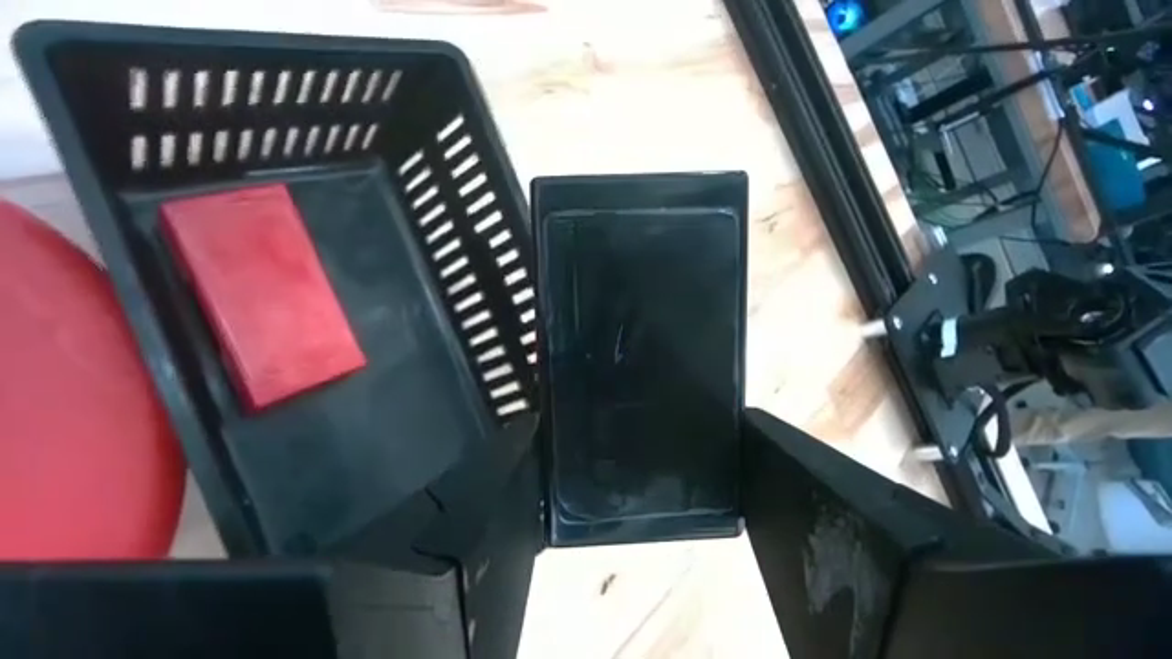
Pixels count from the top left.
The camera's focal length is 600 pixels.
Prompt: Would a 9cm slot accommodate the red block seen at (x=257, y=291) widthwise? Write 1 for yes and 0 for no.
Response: 1

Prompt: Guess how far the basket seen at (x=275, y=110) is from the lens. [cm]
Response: 17.3cm.

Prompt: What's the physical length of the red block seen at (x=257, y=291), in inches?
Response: 2.4in.

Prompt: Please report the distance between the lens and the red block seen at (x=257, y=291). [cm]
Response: 16.7cm.

